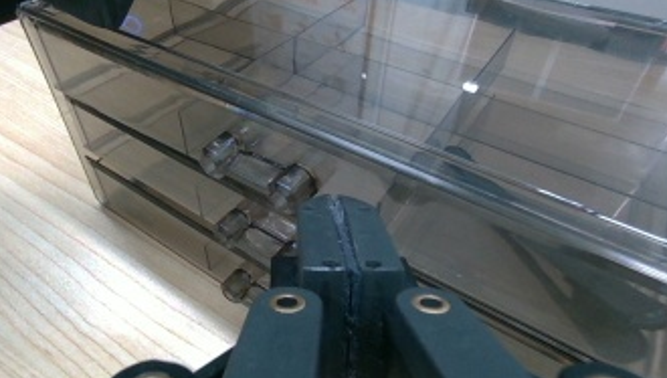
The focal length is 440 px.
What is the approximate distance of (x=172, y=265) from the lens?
0.660 feet

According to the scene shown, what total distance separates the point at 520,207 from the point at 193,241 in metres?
0.14

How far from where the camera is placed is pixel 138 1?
19.0cm

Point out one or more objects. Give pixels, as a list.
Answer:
- clear drawer knobs (259, 170)

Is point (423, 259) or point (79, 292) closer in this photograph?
point (423, 259)

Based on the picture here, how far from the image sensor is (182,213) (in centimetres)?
17.7

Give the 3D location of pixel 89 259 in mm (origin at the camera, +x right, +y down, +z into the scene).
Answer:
(-117, 34, 200)

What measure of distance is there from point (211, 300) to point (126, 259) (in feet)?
0.16

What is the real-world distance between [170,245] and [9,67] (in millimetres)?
244

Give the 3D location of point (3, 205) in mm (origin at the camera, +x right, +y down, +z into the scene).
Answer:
(-177, 9, 220)

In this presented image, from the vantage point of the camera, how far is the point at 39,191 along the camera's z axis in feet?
0.75

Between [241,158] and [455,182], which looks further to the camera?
[241,158]

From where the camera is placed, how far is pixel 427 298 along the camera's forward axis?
69 mm

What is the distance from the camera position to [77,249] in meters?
0.20

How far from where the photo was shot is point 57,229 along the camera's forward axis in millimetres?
212

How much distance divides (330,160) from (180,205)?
3.72 inches

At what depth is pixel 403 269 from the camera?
7.4 cm

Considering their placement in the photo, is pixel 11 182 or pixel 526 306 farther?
pixel 11 182
